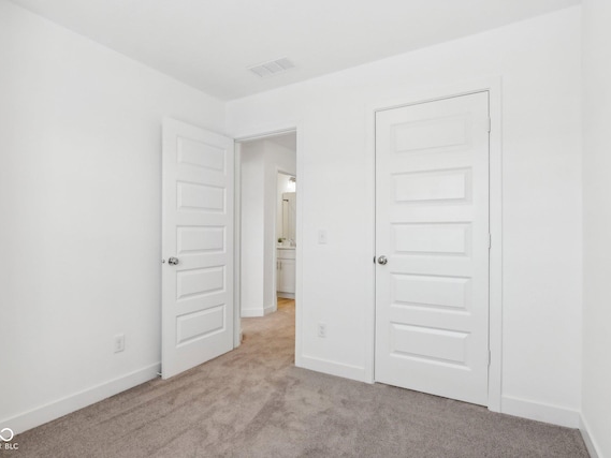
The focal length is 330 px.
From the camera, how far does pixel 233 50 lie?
2.48m

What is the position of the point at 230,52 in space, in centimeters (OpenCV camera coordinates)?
(-56, -133, 249)

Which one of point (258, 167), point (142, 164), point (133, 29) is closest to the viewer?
point (133, 29)

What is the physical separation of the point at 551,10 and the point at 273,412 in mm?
3041

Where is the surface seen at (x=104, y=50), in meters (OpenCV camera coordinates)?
(-1.46, -1.30, 2.43)

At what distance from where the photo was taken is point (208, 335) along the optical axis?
3.06 meters

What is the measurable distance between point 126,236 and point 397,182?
2.11m

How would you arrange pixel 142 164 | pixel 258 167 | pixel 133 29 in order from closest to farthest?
pixel 133 29, pixel 142 164, pixel 258 167

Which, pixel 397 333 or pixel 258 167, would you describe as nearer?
pixel 397 333

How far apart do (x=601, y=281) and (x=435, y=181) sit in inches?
43.4

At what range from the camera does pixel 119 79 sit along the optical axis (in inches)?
99.6

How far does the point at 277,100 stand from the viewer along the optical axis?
308cm

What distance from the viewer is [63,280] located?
7.21ft

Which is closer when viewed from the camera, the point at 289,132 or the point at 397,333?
the point at 397,333

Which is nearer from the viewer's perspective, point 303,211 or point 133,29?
point 133,29

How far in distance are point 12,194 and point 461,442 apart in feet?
9.62

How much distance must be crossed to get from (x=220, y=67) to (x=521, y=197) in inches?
96.0

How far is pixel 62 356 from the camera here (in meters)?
2.18

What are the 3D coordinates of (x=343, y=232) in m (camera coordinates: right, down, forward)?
(0.31, 0.03, 2.71)

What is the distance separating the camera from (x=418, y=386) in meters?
2.39

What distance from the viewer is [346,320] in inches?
106

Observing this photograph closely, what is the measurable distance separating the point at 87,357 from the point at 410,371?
2.29 metres

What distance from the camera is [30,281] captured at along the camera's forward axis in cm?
204
